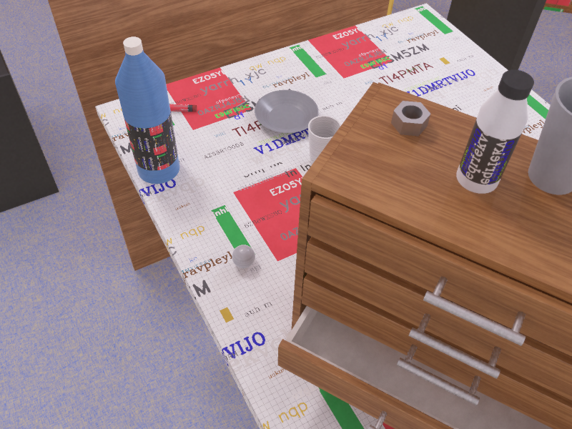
Operator: how far is the plate at x=286, y=111 from the marker at x=183, y=108 in real life
Measure in m. A rough figure will do. Just the number.
Robot: 0.2
Operator: Does the camera see the bottle at x=147, y=114 at a greater distance than the plate at x=286, y=111? True or false?
Robot: false
Operator: Let me know the depth of the nut at x=412, y=113. Measure in m. A rough figure will do. Just the number.
Robot: 0.7
Operator: Find the depth of pixel x=349, y=393. Measure in m. A rough figure will do. Just the number.
Robot: 0.8
Operator: How far off is the marker at x=183, y=108 from whoever took this picture in m? A rough figure will do. Just the number.
Robot: 1.3
Operator: Which of the two, pixel x=387, y=244 or pixel x=299, y=94, is further from the camera?
Robot: pixel x=299, y=94
